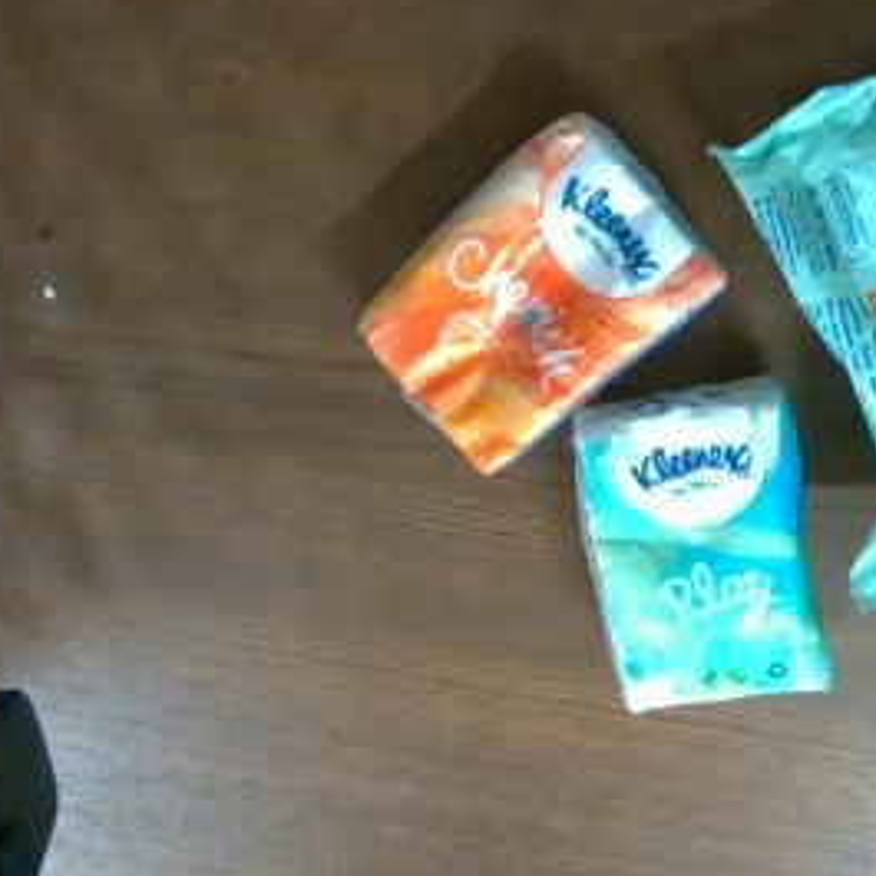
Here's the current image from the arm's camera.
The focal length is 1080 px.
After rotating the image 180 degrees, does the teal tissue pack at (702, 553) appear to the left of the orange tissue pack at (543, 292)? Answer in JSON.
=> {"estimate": "yes"}
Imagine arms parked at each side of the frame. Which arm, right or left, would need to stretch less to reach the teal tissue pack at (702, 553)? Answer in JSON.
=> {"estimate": "right"}
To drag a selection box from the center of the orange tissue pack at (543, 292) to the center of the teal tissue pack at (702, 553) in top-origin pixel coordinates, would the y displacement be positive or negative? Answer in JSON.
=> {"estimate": "positive"}
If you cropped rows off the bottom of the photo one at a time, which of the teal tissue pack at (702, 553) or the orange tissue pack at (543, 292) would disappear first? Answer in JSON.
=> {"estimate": "the teal tissue pack"}
